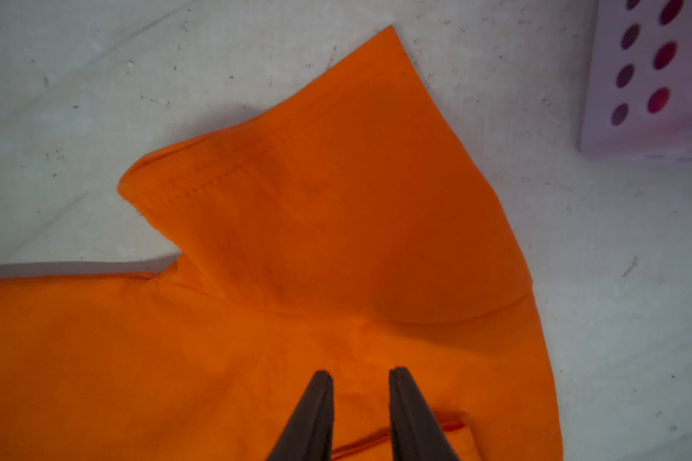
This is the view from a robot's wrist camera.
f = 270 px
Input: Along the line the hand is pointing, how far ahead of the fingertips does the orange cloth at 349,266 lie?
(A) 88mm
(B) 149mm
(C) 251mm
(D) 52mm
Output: (D)
